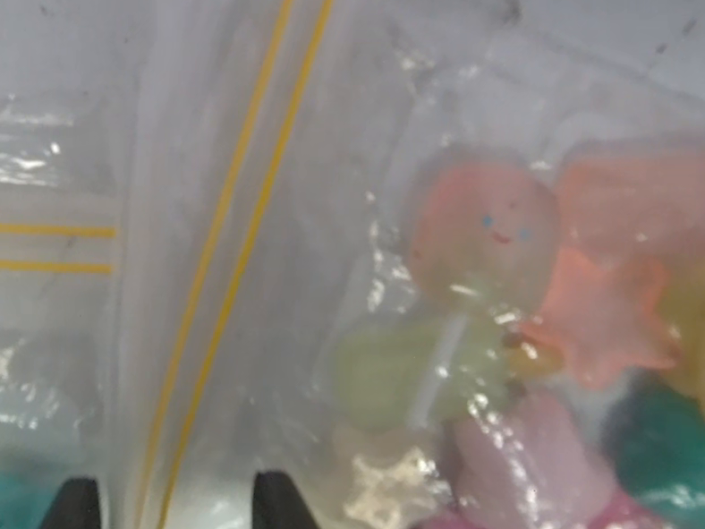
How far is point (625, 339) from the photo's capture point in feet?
0.380

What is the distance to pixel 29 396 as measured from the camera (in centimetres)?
9.9

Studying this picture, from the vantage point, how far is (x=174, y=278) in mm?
96

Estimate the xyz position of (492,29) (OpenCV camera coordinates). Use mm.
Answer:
(21, -34, 100)

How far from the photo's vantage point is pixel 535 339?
0.112 m

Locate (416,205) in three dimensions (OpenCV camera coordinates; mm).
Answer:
(9, -9, 103)

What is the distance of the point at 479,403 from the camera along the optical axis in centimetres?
11.2

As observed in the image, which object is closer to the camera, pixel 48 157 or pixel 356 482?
pixel 48 157

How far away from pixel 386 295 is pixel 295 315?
0.049 ft

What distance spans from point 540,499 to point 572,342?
0.024m

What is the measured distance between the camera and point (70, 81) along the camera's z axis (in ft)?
0.280

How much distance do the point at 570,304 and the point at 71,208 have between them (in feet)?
0.272

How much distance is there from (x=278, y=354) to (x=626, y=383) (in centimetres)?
5.5

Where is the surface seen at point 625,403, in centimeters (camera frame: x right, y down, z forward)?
(4.0, 1.9, 11.7)

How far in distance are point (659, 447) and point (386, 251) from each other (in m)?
0.051

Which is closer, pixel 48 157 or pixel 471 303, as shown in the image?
pixel 48 157

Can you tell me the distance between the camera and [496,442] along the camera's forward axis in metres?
0.114

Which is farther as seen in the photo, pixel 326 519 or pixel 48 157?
pixel 326 519

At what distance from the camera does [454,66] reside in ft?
0.329

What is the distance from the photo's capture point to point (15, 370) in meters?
0.098

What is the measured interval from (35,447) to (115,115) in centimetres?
5.8
